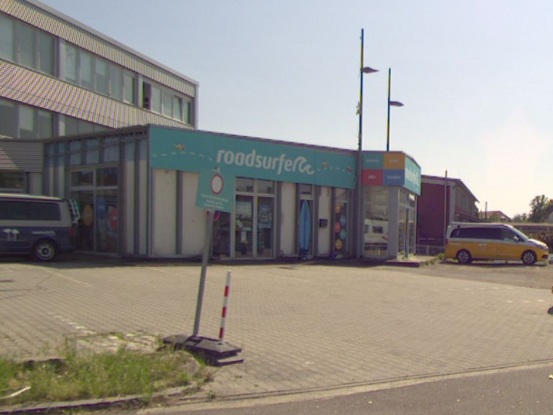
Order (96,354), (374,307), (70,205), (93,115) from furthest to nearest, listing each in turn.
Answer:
(93,115)
(70,205)
(374,307)
(96,354)

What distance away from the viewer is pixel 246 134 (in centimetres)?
2547

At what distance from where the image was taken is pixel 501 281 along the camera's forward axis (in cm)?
2057

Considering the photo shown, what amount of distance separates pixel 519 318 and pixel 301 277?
846 centimetres

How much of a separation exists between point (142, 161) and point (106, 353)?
670 inches

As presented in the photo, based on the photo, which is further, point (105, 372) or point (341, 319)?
point (341, 319)

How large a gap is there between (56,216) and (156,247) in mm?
3044

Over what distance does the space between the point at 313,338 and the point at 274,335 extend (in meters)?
0.59

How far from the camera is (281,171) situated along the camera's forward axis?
1038 inches

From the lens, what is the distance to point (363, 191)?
115ft

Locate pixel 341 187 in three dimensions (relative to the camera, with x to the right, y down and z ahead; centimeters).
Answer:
(274, -80, 2876)

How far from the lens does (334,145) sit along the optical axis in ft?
92.5

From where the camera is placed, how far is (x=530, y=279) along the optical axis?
2175 cm

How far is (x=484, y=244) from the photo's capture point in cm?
3245

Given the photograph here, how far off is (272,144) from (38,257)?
8609 mm

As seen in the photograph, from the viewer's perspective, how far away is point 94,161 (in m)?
25.8

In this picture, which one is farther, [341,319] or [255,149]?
[255,149]

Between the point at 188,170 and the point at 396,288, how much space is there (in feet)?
31.2

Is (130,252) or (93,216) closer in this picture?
(130,252)

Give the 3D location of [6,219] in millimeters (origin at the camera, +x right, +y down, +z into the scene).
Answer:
(-7790, 399, 22407)

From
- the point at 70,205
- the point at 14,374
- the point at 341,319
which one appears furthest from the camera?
the point at 70,205

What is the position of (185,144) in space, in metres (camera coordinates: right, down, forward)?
(-2.83, -1.90, 23.75)

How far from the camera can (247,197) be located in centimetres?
2868
